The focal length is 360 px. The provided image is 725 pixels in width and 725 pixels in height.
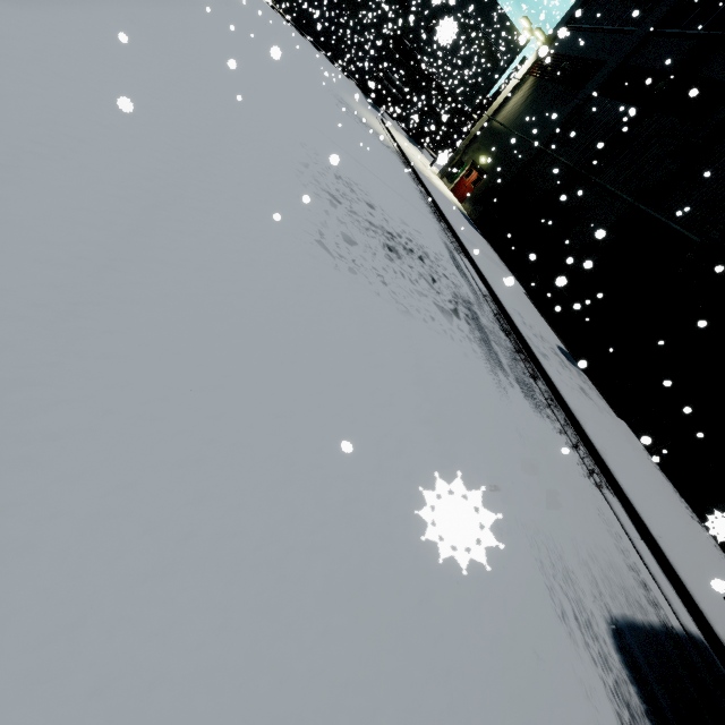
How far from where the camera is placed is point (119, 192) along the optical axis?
11.9 ft

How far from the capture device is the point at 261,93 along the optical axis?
10188mm

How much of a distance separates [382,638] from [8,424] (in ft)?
8.27

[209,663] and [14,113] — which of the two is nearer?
[209,663]

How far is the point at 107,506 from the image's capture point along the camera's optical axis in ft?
6.27

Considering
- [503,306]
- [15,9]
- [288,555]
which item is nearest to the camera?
[288,555]

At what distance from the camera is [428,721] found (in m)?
2.23

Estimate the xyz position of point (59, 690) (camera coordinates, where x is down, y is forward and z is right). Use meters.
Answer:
(1.31, 1.44, -1.21)

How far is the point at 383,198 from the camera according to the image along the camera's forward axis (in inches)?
448

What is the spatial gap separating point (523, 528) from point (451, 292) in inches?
243

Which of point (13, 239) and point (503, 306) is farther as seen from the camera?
point (503, 306)

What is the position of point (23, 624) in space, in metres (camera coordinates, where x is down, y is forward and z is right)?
(1.08, 1.49, -1.39)

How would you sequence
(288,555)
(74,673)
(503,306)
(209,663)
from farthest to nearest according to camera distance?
(503,306) > (288,555) > (209,663) > (74,673)

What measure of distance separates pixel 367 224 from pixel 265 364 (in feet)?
19.9

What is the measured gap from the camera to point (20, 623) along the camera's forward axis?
1.49m

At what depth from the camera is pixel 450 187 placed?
26266mm

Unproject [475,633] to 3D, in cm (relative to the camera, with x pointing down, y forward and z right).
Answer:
(215, 287, 89)

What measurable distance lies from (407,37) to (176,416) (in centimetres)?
5472

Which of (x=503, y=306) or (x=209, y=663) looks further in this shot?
(x=503, y=306)

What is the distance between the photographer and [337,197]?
27.1 ft

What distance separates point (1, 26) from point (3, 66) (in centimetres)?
106

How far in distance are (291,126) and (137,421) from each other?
10274 millimetres

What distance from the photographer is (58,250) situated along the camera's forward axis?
2740 millimetres
